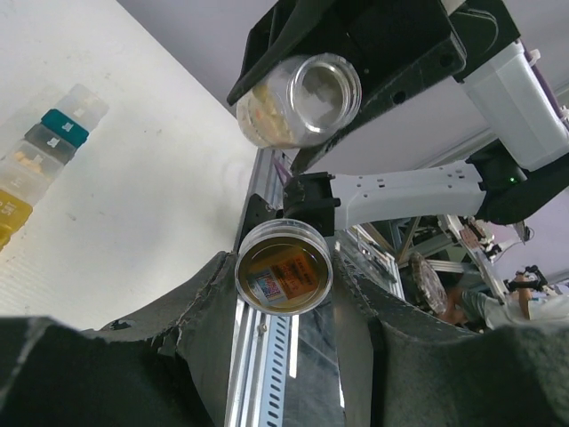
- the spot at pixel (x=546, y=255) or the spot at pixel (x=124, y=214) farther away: the spot at pixel (x=546, y=255)
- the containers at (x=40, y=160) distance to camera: 31 centimeters
